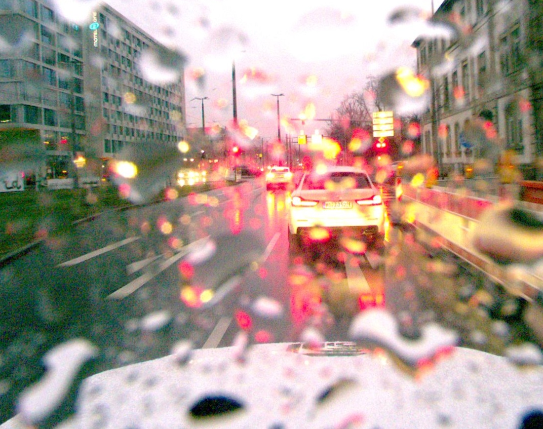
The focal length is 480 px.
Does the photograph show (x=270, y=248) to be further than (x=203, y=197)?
No

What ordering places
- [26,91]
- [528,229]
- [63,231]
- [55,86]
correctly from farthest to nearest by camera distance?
1. [55,86]
2. [26,91]
3. [63,231]
4. [528,229]

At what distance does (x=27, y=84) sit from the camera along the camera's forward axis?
69847mm

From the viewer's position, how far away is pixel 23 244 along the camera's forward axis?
9.70m

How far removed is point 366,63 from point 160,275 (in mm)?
37252

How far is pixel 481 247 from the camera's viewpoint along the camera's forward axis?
5872 mm

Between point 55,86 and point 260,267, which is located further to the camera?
point 55,86

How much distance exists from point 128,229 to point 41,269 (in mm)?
4065

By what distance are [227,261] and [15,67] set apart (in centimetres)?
7207

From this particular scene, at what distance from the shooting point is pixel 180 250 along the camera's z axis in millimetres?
8950

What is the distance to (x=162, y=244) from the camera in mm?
9800

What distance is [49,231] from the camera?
11197 millimetres

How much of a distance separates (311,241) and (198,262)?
1.86 m

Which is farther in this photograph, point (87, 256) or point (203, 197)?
point (203, 197)

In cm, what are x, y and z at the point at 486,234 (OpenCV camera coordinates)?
(262, 24, 560)

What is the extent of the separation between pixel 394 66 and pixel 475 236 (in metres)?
37.1

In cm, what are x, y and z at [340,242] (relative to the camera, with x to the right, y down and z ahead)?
(121, 45, 813)

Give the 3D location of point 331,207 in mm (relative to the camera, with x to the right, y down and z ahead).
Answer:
(1051, -141, 8061)

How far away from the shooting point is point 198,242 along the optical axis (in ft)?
32.2

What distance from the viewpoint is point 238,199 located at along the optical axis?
7974mm

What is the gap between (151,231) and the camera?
38.2 ft

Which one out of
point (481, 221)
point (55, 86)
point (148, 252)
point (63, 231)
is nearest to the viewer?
point (481, 221)

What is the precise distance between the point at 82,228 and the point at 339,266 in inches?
300
